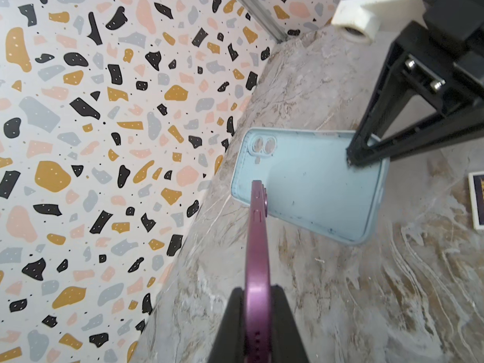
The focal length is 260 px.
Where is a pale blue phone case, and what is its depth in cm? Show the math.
Pixel: (323, 194)
Endpoints: (296, 225), (323, 131)
Size in pixels = √((323 - 296)² + (225 - 131)²) = 98 px
Real size ≈ 7.7 cm
Depth = focal length × real size / size in pixels = 260 × 7.7 / 98 = 20.4 cm
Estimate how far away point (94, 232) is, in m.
0.61
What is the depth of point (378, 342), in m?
0.30
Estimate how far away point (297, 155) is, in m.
0.24
